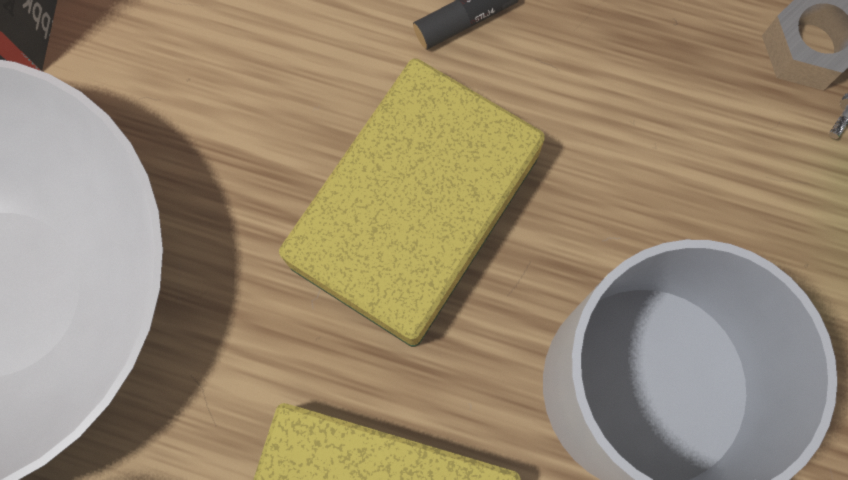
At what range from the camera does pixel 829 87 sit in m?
0.420

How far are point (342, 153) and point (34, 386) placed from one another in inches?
6.65

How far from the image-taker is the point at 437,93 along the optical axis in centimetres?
38.8

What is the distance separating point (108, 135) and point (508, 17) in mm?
193

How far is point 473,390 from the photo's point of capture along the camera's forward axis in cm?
38.9

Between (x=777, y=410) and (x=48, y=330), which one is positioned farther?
(x=48, y=330)

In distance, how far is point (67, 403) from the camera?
14.57 inches

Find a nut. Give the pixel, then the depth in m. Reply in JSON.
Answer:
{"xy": [799, 56], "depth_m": 0.401}

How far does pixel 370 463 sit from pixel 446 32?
0.650 feet

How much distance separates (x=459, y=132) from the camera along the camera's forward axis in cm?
38.4

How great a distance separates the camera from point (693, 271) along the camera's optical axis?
34.9 cm

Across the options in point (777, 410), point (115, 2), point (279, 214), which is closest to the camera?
point (777, 410)

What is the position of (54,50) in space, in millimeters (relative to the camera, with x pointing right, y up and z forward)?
(-177, 91, 429)

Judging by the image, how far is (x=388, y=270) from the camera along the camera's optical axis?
37.0 cm

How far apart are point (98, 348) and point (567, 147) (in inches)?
8.92

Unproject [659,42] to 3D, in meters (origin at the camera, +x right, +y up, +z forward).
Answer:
(0.112, 0.094, 0.426)

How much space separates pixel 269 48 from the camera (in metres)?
0.428

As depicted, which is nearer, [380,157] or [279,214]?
[380,157]
